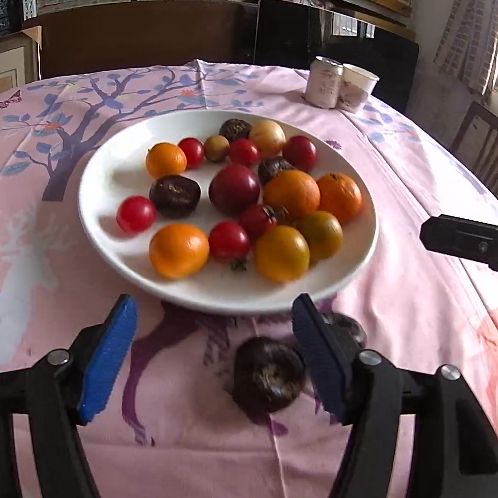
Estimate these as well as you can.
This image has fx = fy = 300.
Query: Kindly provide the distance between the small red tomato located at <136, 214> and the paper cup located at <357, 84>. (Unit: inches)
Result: 18.8 in
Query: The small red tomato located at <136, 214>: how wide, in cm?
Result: 3.0 cm
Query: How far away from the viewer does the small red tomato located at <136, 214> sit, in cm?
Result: 21.1 cm
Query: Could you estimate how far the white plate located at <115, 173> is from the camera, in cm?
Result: 25.7 cm
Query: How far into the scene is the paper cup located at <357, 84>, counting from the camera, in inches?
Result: 17.9 in
